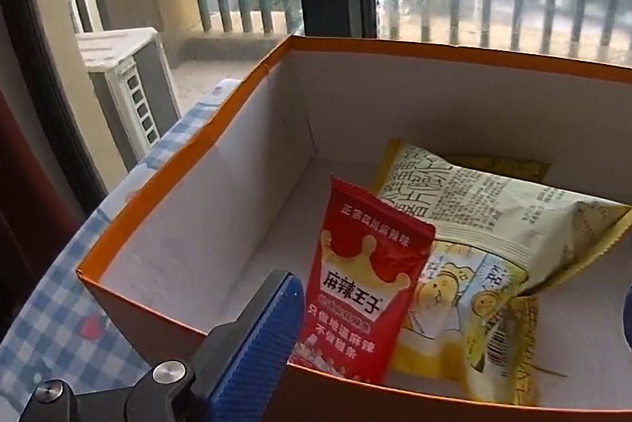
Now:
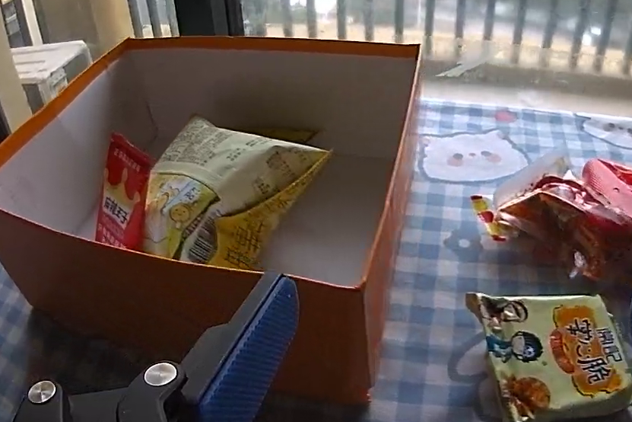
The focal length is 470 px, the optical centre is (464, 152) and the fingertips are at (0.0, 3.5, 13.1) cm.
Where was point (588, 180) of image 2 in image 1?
out of view
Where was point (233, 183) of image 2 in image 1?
[543, 256]
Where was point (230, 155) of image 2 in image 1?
[526, 215]
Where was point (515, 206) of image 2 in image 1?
out of view
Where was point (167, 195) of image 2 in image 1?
[452, 276]
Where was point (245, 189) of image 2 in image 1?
[552, 261]
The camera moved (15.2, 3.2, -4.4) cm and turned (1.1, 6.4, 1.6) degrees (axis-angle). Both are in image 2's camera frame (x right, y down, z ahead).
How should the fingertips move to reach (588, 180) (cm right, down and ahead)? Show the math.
Match in image 1: out of view, so can't triangulate
Depth ≈ 37.6 cm
Right of the camera ≈ 10.2 cm
Down from the camera ≈ 2.3 cm
Offset = (right, down, depth) - fingertips = (10.2, 2.3, 37.6) - (0.0, 3.5, 13.1) = (10.2, -1.2, 24.5) cm
Would closing now pinch that exact spot? no
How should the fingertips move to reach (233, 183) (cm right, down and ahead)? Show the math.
Match in image 1: (543, 256)
Lens distortion: too large to triangulate
Depth ≈ 25.7 cm
Right of the camera ≈ -13.9 cm
Down from the camera ≈ 1.8 cm
Offset = (right, down, depth) - fingertips = (-13.9, 1.8, 25.7) - (0.0, 3.5, 13.1) = (-13.9, -1.7, 12.6) cm
Would closing now pinch that exact spot? no
